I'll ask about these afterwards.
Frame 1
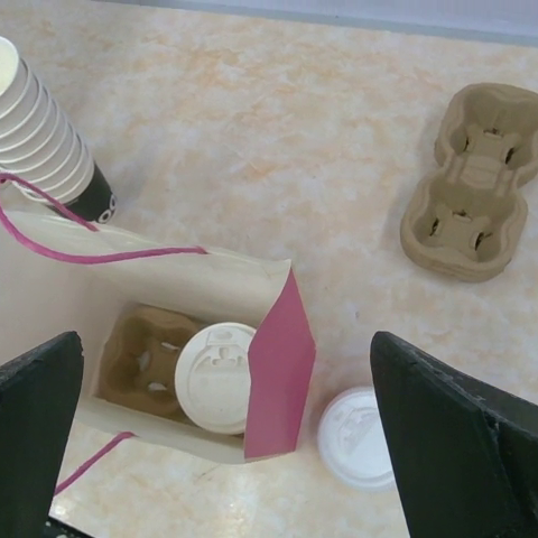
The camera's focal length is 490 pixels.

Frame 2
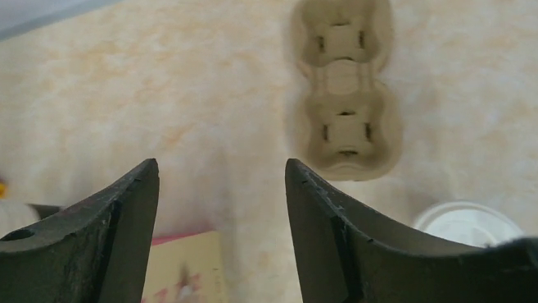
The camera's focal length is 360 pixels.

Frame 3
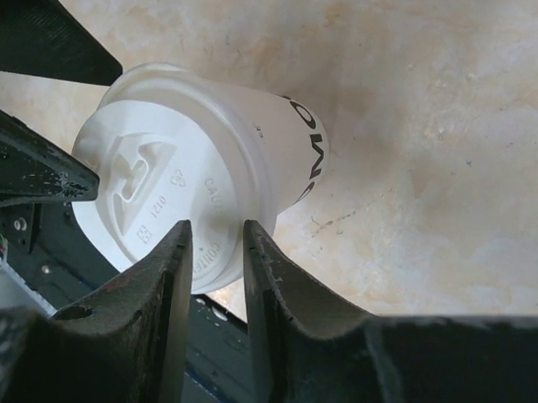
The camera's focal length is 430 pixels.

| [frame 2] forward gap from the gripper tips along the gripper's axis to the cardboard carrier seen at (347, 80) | 7 in |
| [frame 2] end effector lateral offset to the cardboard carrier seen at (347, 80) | right 5 in |
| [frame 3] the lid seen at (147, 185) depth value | 6 in |
